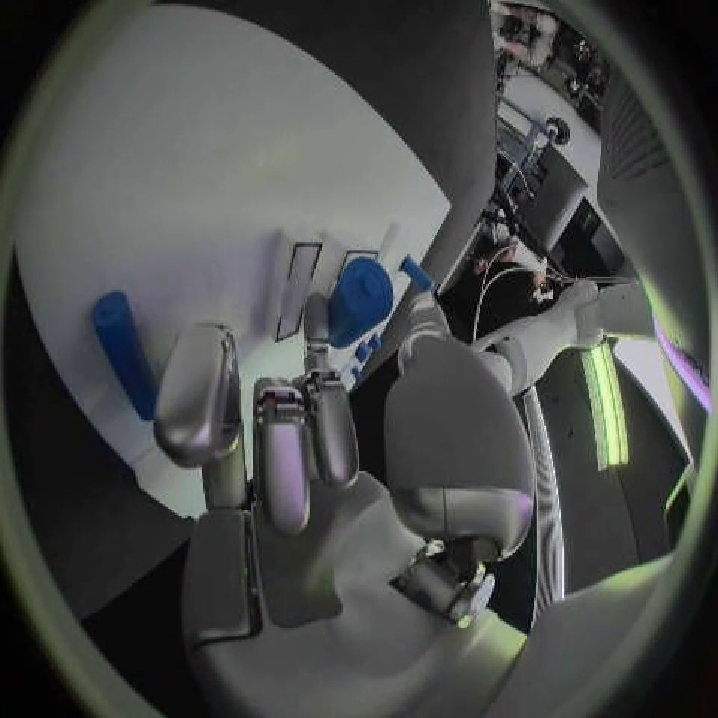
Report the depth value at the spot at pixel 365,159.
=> ~95 millimeters
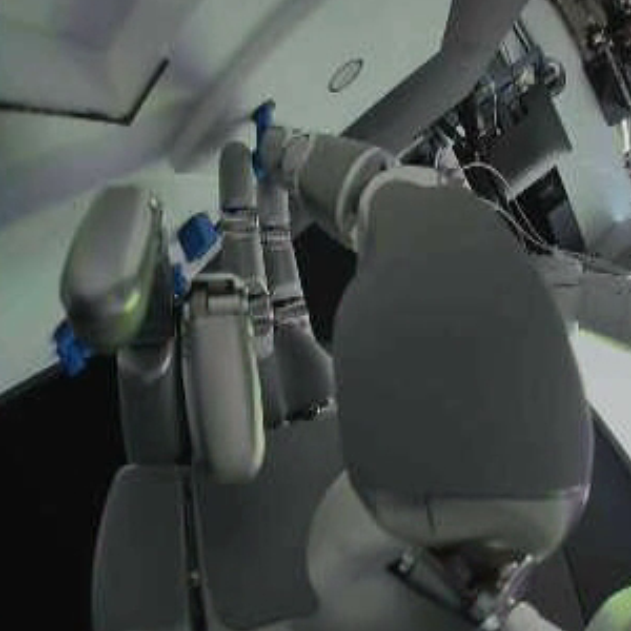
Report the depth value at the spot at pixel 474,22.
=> ~164 millimeters
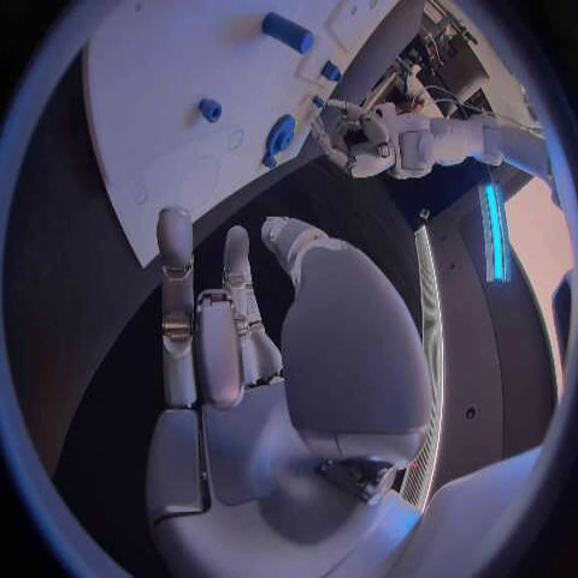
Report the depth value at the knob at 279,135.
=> ~206 millimeters
